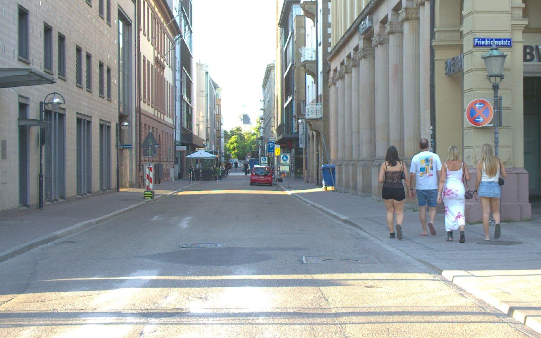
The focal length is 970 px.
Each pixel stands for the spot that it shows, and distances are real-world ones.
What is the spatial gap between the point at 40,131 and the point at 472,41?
43.5 ft

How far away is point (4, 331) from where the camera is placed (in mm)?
8298

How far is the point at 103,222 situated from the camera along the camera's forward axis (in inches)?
998

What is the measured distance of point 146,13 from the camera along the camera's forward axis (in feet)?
193

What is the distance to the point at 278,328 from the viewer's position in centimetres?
840

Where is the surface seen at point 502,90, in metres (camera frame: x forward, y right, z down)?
(20.57, 4.99, -1.58)

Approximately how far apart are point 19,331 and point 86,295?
2.23m

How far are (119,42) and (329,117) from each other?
1691 centimetres

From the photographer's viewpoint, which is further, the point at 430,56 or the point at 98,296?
the point at 430,56

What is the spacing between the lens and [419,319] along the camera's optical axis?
8.89 m

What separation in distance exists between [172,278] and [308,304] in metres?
2.71

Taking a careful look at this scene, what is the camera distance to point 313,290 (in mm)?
10884

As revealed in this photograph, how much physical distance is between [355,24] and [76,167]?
16800 millimetres

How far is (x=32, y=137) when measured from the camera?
95.6ft

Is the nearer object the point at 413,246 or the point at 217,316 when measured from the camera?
the point at 217,316

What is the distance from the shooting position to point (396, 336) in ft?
26.4

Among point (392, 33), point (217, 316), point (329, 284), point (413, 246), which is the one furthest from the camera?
point (392, 33)

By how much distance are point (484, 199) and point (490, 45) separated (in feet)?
16.2

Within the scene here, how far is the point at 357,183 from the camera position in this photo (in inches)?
1784

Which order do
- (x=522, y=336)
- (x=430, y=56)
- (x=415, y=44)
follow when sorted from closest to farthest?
(x=522, y=336)
(x=430, y=56)
(x=415, y=44)

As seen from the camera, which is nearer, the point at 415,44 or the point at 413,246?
the point at 413,246

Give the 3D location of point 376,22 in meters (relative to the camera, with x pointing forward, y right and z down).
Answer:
(36.11, 4.03, -5.31)

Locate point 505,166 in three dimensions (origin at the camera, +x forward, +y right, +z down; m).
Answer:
(16.67, 4.09, 0.02)
